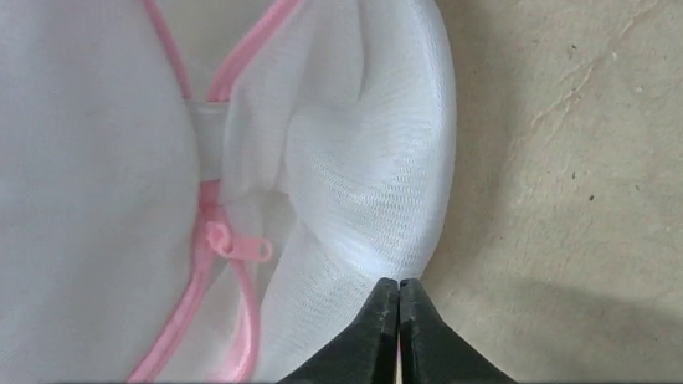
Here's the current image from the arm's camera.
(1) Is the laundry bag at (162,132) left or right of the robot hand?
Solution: Left.
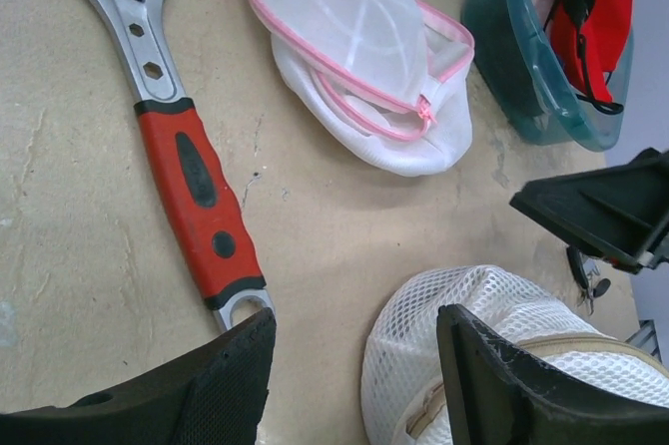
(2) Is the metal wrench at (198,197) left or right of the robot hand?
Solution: Left.
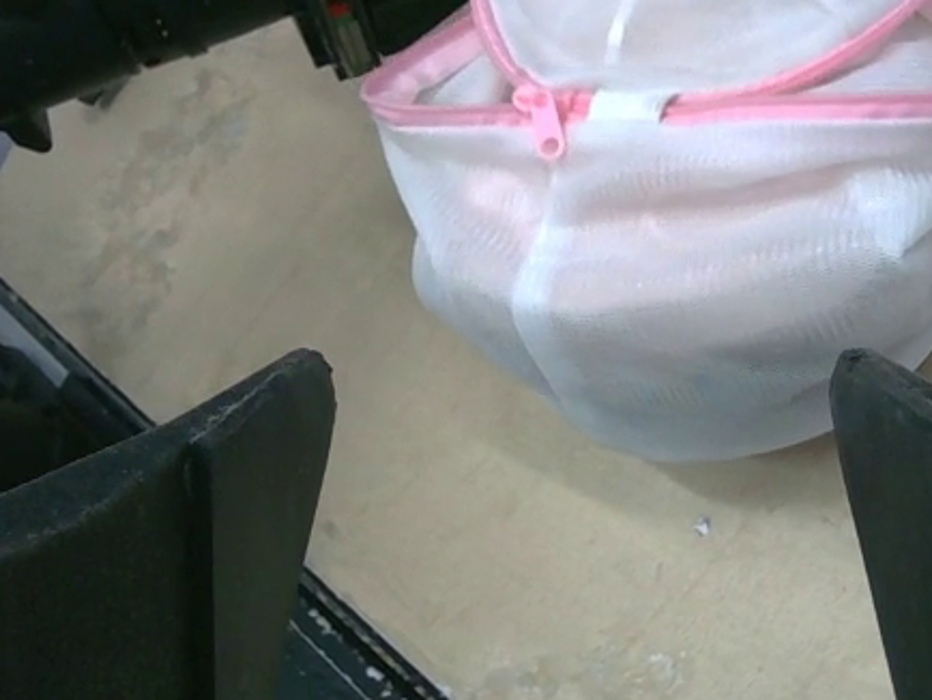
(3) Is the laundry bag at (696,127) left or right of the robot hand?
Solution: Right.
